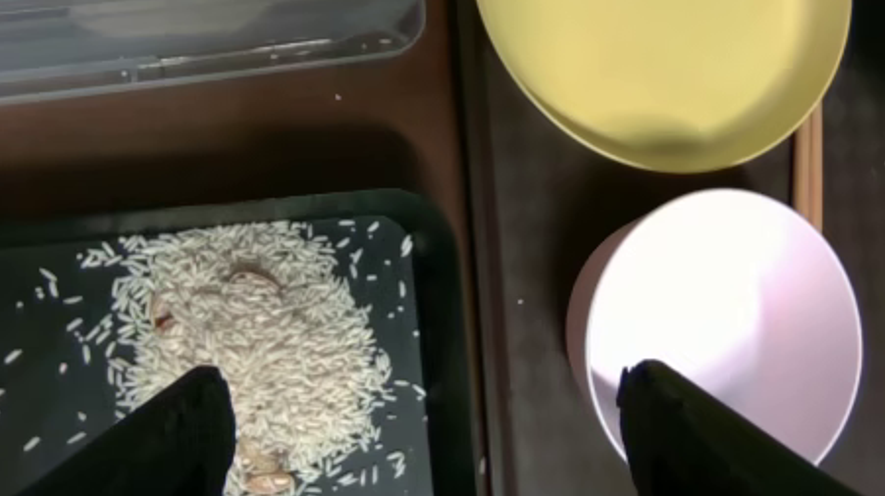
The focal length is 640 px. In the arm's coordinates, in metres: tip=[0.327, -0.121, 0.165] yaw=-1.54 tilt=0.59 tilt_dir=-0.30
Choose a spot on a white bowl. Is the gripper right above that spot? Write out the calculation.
White bowl: at (715, 289)
Where the gripper would land: (330, 294)
Gap right in the picture ≈ 0.172 m
Gap up in the picture ≈ 0.001 m
Picture right, in the arm's axes = (cos(yaw), sin(yaw)) = (cos(-1.54), sin(-1.54)) = (0.031, -1.000)
Picture up, in the arm's axes = (-sin(yaw), cos(yaw)) = (1.000, 0.031)
Move = gap right * picture right + gap up * picture up = 0.172 * (0.031, -1.000) + 0.001 * (1.000, 0.031) = (0.006, -0.172) m
Target = tip + move = (0.327, -0.121) + (0.006, -0.172) = (0.333, -0.293) m
Distance to move = sqrt(0.006^2 + (-0.172)^2) = 0.172 m
Lined up (within 0.02 m)? 0.172 >= 0.02, so no
